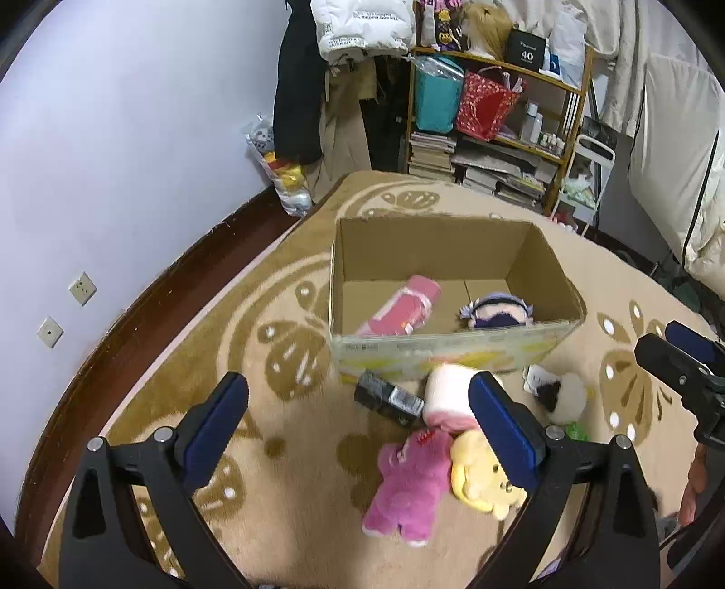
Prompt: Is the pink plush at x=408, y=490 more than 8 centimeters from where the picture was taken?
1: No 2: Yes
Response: 2

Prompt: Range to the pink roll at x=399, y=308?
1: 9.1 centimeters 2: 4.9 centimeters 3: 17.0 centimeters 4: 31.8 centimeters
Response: 4

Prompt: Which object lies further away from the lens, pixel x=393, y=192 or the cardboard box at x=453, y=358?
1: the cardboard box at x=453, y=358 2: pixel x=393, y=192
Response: 2

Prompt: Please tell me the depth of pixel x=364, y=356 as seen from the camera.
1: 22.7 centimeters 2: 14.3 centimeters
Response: 1

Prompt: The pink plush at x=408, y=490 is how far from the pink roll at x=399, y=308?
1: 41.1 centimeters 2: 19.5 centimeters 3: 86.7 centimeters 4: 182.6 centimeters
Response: 2

